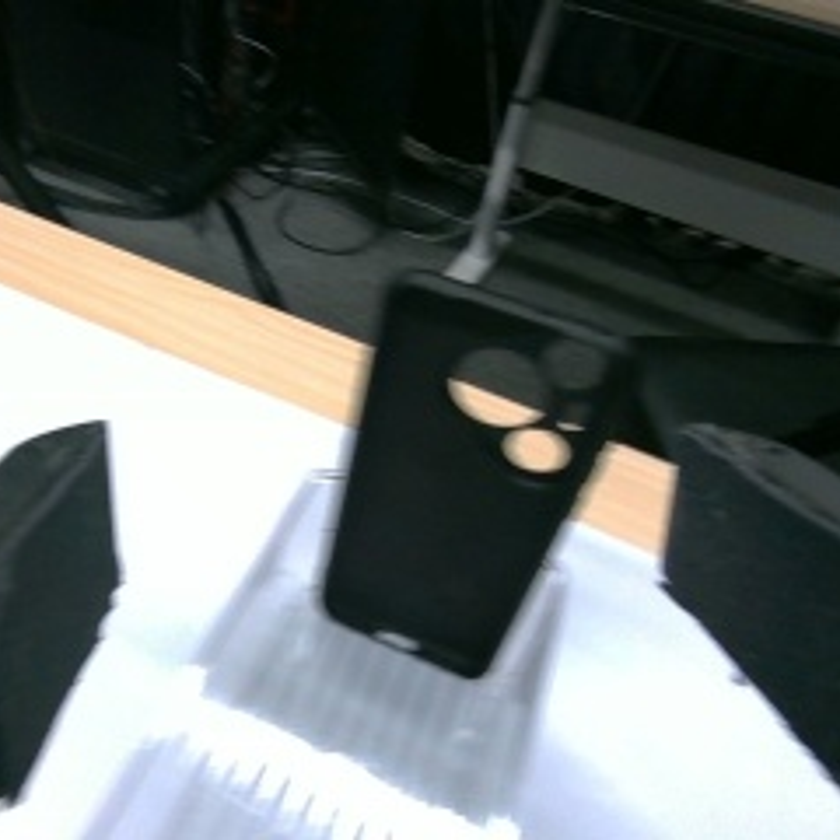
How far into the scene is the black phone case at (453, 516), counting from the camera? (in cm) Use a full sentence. The black phone case at (453, 516) sits 26.6 cm from the camera.
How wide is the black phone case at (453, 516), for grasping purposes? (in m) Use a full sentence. The real width of the black phone case at (453, 516) is roughly 0.073 m.
